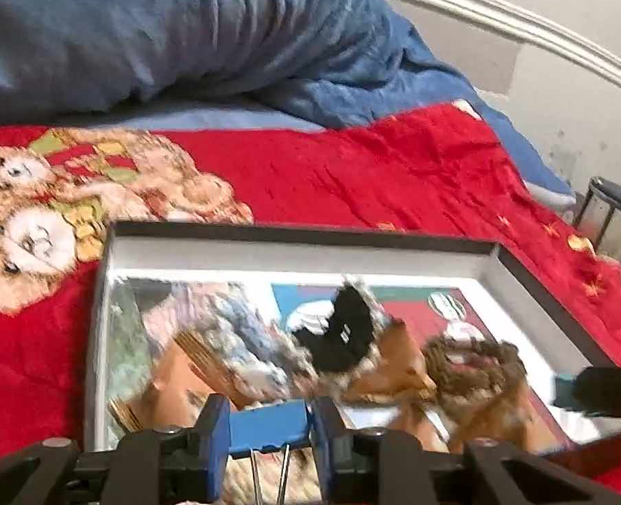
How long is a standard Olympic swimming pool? An Olympic swimming pool is 50 metres long.
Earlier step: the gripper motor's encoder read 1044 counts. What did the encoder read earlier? 1044 counts
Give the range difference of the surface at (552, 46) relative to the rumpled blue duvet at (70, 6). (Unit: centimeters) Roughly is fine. 81 cm
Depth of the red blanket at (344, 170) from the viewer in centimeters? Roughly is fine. 60 cm
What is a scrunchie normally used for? It is normally used for tying back hair.
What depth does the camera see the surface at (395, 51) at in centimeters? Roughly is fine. 87 cm
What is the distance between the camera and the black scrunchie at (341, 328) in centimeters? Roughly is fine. 28 cm
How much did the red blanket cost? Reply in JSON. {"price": null, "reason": "The photo can't show what the blanket cost."}
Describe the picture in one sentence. A gripper is in front of a shallow box of scrunchies and brown wrappers, which sits on a red blanket with teddy bears on it, with rumpled blue bedding behind.
